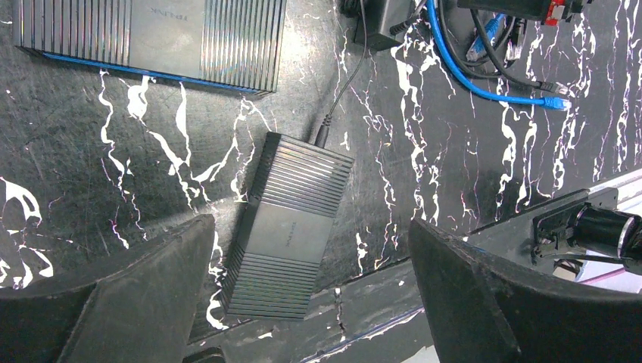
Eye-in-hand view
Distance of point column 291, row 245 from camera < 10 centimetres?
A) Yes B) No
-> B
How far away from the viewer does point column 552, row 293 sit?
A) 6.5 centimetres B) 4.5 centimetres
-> A
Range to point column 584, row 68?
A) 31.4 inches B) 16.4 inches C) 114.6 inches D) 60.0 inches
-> B
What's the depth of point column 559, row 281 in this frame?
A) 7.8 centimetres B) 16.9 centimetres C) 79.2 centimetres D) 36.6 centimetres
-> A
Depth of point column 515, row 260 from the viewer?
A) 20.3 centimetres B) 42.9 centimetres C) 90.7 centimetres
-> B
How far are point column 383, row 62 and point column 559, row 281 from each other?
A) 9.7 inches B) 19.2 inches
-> A
